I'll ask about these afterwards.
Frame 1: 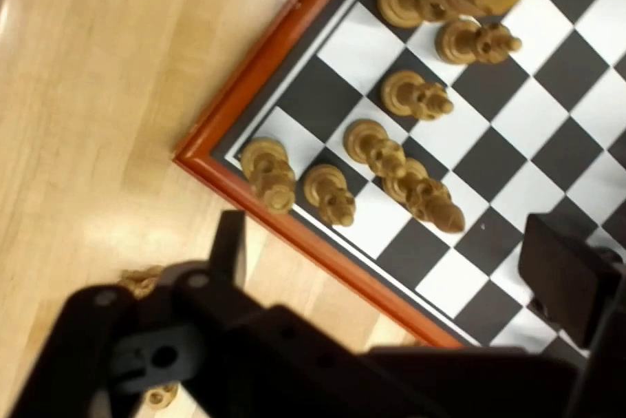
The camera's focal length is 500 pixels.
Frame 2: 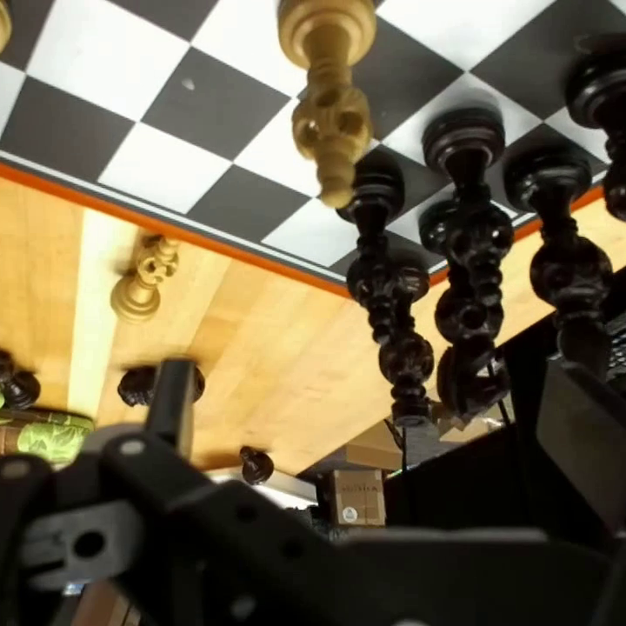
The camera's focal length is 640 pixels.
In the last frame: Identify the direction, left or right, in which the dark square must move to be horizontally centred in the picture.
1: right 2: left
1
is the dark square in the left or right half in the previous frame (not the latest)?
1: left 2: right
2
